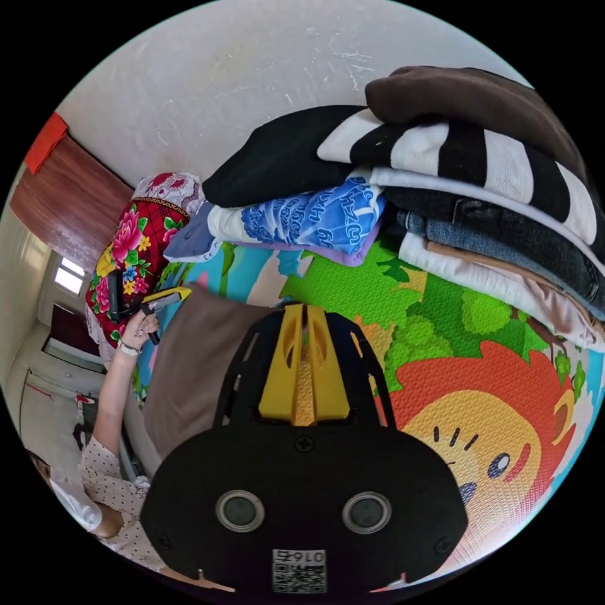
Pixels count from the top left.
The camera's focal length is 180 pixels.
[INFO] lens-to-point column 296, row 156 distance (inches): 6.5
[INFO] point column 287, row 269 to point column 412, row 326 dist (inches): 9.2
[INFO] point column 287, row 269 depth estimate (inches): 12.9
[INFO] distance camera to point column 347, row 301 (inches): 9.8
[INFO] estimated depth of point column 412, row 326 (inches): 7.7
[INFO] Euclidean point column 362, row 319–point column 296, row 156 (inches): 8.8
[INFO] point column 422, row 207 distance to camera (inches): 5.4
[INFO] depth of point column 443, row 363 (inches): 6.4
